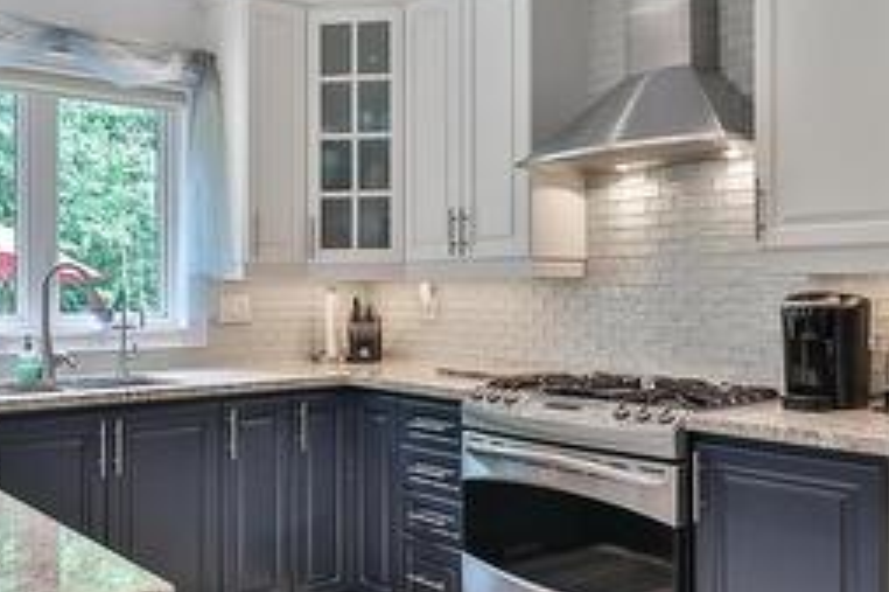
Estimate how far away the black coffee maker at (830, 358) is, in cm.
257.8
